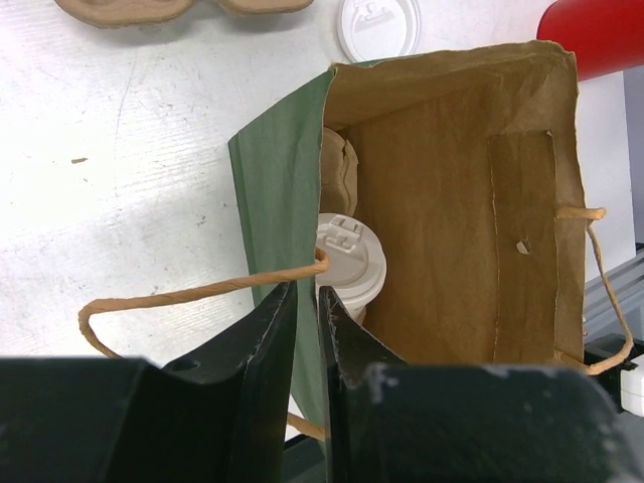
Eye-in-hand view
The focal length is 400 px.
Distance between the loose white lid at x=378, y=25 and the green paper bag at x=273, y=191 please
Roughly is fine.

275 millimeters

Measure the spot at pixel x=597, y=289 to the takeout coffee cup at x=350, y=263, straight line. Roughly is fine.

513 millimeters

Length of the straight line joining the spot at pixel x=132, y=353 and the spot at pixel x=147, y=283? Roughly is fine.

69 millimeters

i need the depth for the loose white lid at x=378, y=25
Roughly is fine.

406 millimeters

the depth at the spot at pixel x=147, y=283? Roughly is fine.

369 millimeters

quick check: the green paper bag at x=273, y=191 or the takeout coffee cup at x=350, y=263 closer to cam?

the green paper bag

